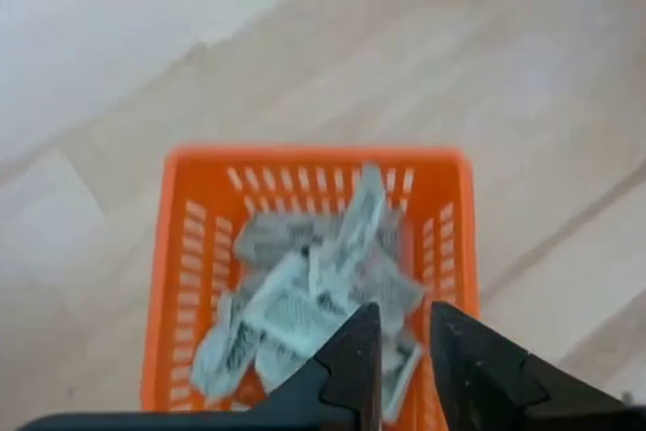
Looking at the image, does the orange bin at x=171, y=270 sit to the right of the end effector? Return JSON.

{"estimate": false}

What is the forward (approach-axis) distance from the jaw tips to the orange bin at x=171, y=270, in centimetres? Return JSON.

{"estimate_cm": 4.5}

